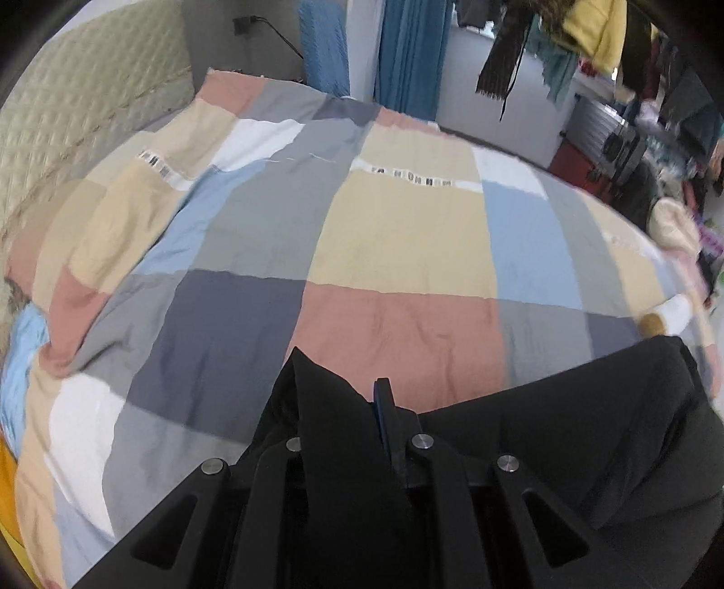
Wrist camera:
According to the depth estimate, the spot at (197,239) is 333 mm from the camera.
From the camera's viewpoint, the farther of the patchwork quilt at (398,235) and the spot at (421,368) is the patchwork quilt at (398,235).
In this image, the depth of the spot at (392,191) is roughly 399 mm.
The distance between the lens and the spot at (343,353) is 278 mm.
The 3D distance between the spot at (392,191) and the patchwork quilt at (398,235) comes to 96 mm.
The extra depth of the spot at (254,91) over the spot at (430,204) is 73 mm.
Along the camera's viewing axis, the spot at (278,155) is 436 mm out.
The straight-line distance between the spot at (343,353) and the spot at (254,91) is 651 mm.
